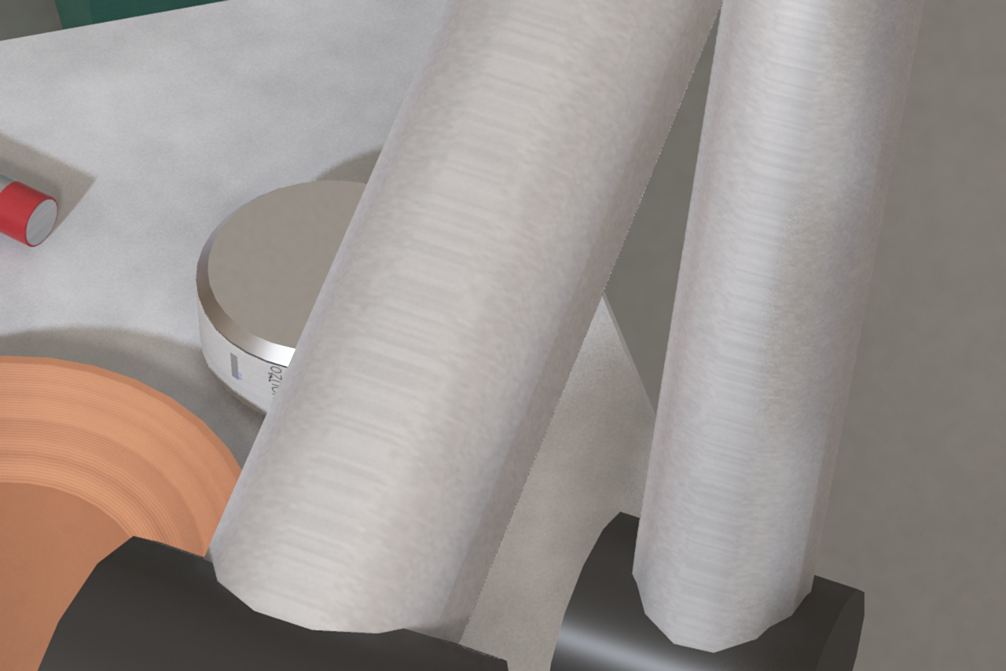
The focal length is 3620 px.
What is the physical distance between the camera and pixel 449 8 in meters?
0.660

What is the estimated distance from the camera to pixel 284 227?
3.832 ft

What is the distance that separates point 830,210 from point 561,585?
27.7cm

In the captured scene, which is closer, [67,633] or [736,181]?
[67,633]

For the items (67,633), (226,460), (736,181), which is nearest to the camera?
(67,633)

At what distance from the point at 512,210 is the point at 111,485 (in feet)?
1.689

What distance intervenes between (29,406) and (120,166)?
0.420 feet

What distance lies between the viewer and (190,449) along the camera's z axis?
1.122m

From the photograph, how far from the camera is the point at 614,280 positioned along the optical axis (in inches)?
96.05

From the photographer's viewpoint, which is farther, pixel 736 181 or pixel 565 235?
pixel 736 181

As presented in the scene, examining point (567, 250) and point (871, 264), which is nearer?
point (567, 250)

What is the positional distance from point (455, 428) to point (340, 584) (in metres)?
0.034

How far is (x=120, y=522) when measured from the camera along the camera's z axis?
1122 millimetres

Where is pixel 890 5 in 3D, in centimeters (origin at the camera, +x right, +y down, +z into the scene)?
(9.0, -7.6, 83.7)

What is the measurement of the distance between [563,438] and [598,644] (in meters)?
0.219

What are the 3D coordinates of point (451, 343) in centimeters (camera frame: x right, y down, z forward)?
(-0.9, 0.1, 62.5)

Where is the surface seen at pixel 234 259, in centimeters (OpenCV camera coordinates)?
(-8.6, -2.4, 115.8)

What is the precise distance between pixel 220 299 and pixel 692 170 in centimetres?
139.0

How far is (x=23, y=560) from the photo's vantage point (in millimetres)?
1112

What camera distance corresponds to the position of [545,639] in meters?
1.096

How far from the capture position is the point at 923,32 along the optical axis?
2.613 meters

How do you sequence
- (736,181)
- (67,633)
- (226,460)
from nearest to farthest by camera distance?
(67,633)
(736,181)
(226,460)

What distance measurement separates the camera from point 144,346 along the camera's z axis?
46.44 inches
